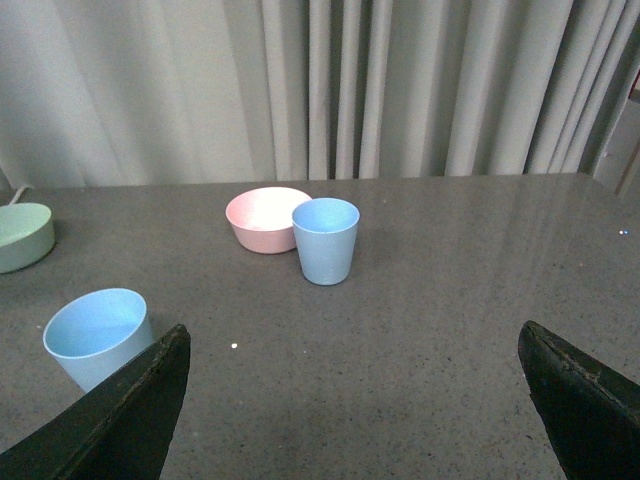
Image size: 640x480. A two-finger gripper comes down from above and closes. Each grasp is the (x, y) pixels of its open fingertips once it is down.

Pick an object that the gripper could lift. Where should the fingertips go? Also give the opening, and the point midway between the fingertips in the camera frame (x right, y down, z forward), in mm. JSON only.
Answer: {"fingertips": [[284, 248], [362, 255]], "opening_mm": 88, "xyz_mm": [3, 8, 444]}

